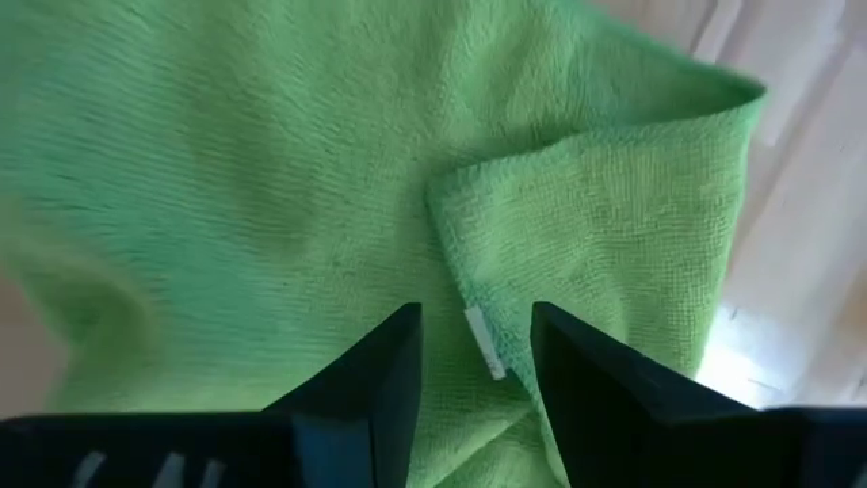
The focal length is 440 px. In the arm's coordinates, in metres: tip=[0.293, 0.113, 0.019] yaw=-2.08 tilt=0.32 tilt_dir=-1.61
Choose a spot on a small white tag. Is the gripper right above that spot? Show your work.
Small white tag: pixel (482, 344)
Where the gripper would land: (446, 286)
Offset right in the image ≈ 0.012 m
Offset up in the image ≈ -0.019 m
Image right, in the arm's axes = (cos(yaw), sin(yaw)) = (cos(-2.08), sin(-2.08)) = (-0.487, -0.873)
Image up, in the arm's axes = (-sin(yaw), cos(yaw)) = (0.873, -0.487)
Move = offset right × image right + offset up × image up = 0.012 × (-0.487, -0.873) + (-0.019) × (0.873, -0.487) = (-0.022, -0.001) m
New position = tip + move = (0.293, 0.113) + (-0.022, -0.001) = (0.271, 0.112) m
Distance to move = √((-0.022)² + (-0.001)²) = 0.022 m
Lined up (within 0.02 m)? 0.022 ≥ 0.02, so no
